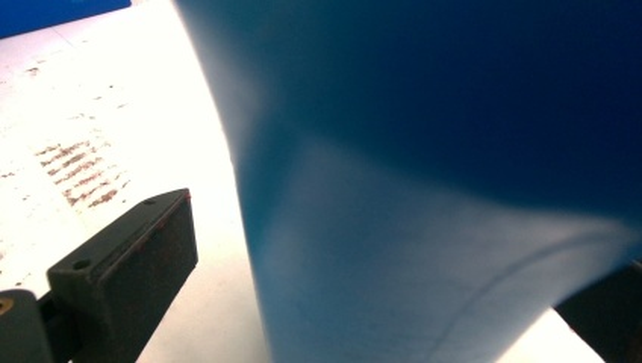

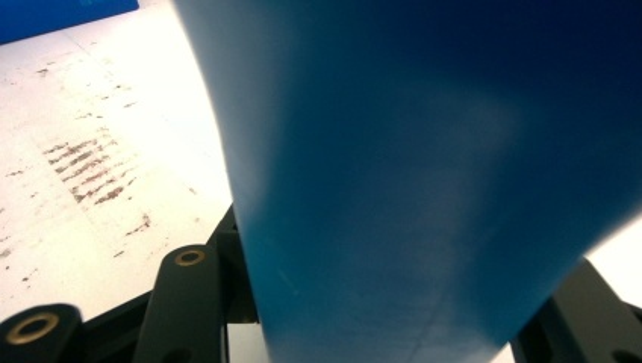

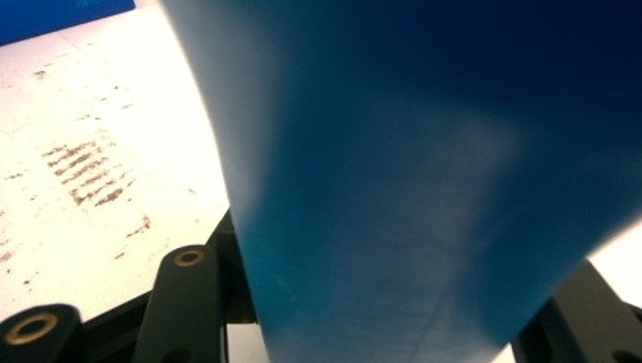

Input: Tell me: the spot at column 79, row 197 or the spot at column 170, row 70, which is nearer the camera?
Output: the spot at column 79, row 197
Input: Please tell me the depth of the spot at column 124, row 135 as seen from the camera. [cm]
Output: around 23.5 centimeters
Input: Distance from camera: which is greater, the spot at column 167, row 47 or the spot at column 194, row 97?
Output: the spot at column 167, row 47
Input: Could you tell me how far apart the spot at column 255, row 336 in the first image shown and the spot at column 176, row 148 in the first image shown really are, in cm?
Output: around 14.1 centimeters
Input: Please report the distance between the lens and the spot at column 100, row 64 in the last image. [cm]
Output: around 30.0 centimeters
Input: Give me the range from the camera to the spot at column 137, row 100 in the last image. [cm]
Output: around 26.4 centimeters
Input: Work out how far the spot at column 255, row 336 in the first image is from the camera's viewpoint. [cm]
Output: around 15.0 centimeters
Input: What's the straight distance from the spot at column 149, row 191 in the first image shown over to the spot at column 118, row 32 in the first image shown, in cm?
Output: around 23.6 centimeters
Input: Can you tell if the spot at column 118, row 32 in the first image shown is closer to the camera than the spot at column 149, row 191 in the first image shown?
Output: nope
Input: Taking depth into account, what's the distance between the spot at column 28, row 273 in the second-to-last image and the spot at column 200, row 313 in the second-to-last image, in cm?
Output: around 16.1 centimeters
